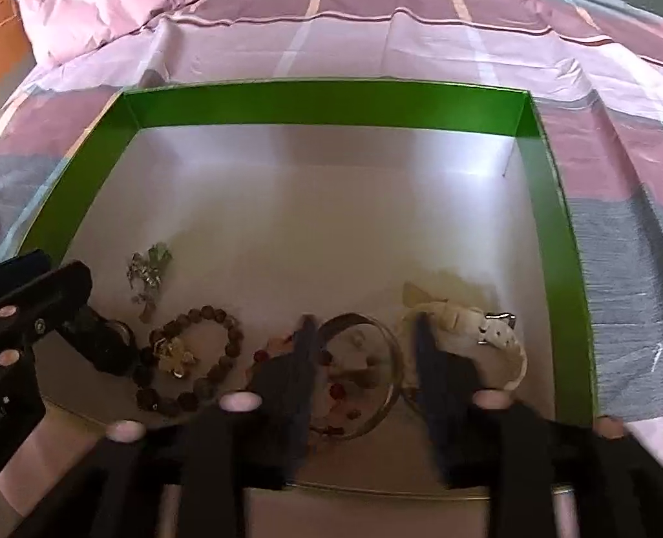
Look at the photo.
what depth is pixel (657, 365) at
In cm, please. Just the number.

16.8

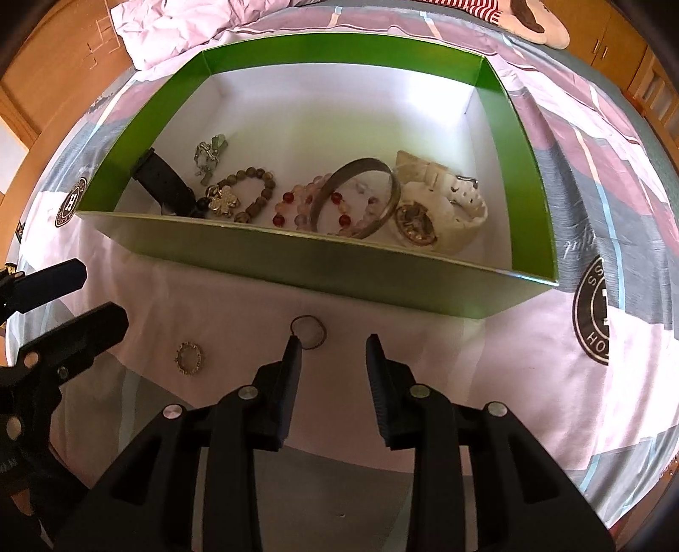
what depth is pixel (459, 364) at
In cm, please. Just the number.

13.3

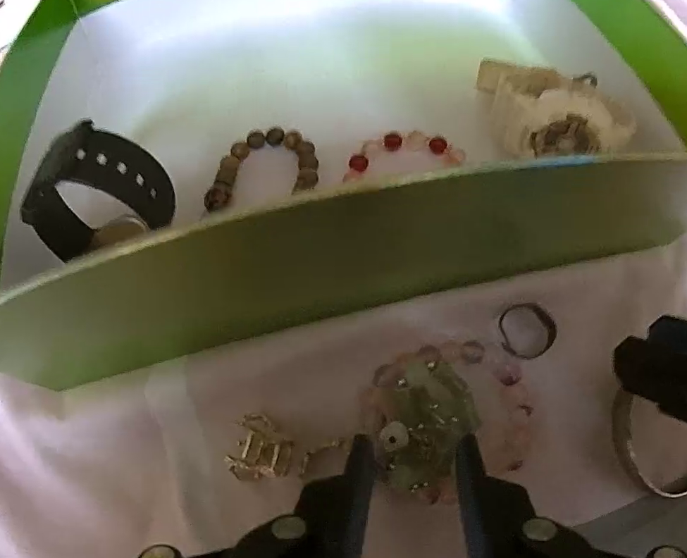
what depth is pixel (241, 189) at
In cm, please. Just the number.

17.1

